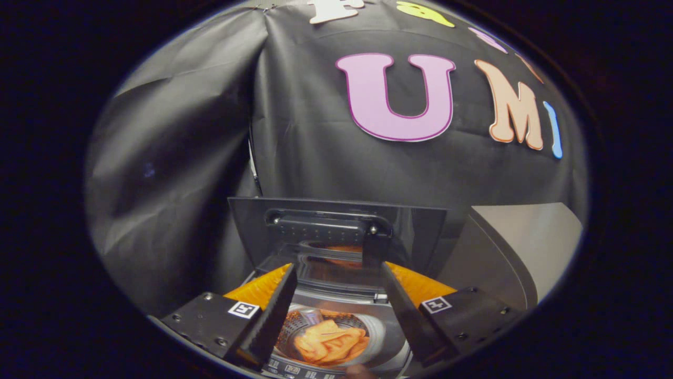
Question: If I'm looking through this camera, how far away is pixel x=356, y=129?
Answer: 41.3 cm

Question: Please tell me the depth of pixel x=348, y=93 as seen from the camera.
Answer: 37.0 cm

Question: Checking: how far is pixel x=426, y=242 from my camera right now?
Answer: 22.9 cm

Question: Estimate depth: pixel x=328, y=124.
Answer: 42.0 cm

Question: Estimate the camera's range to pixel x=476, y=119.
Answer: 29.5 cm

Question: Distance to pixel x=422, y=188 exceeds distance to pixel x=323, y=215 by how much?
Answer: 19.4 cm

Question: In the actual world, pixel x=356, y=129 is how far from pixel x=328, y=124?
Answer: 7.6 cm

